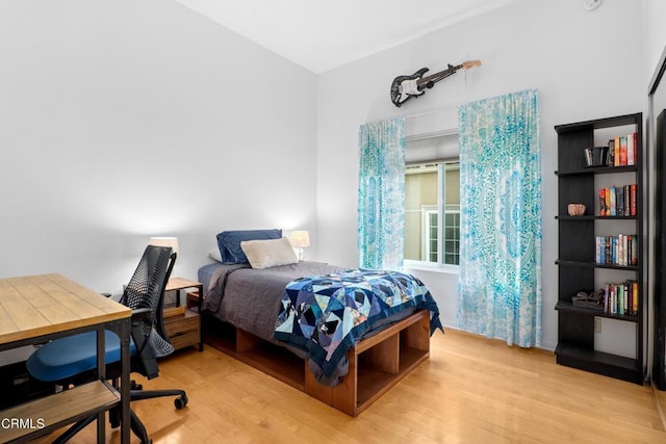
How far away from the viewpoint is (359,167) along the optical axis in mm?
4129

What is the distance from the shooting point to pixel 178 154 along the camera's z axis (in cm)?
318

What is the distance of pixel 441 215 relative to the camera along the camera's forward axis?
3.64 m

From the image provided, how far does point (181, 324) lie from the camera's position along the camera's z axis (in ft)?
8.92

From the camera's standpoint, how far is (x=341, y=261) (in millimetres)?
4371

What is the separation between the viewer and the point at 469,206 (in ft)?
10.5

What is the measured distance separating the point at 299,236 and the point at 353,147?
1.36 meters

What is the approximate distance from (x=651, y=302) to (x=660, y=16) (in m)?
1.87

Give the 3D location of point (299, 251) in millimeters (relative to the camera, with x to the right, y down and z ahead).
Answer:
(-426, 367, 4125)

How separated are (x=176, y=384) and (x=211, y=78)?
9.47 feet

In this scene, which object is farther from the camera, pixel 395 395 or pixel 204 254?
pixel 204 254

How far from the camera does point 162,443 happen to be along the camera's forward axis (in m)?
1.68

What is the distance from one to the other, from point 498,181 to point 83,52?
12.0ft

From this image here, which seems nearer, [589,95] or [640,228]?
[640,228]

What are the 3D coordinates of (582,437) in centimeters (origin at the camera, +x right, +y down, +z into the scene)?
(133, 115, 175)

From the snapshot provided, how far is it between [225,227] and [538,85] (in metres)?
3.32

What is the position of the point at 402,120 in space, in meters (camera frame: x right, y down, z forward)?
(0.78, -1.15, 3.71)

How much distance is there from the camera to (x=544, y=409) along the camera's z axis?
2.00 m

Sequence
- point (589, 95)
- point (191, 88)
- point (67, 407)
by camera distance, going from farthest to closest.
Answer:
point (191, 88), point (589, 95), point (67, 407)

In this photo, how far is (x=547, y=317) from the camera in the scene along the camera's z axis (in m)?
2.88

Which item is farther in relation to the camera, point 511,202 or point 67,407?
point 511,202

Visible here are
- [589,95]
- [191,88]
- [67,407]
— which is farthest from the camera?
[191,88]

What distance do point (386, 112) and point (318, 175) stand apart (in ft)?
4.17
